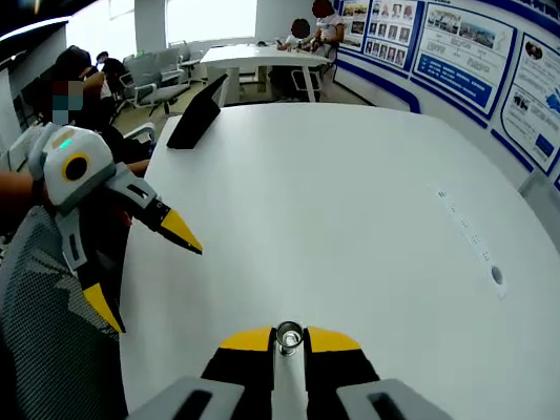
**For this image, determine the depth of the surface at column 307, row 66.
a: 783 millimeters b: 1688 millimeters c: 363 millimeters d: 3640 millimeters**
b: 1688 millimeters

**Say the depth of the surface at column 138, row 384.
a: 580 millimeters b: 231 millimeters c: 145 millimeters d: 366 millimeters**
c: 145 millimeters

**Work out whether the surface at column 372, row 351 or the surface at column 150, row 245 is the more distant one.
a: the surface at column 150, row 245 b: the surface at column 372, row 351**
a: the surface at column 150, row 245

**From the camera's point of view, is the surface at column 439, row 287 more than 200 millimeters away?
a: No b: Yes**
b: Yes

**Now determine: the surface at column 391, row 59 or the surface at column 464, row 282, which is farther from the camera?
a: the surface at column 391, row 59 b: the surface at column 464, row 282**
a: the surface at column 391, row 59

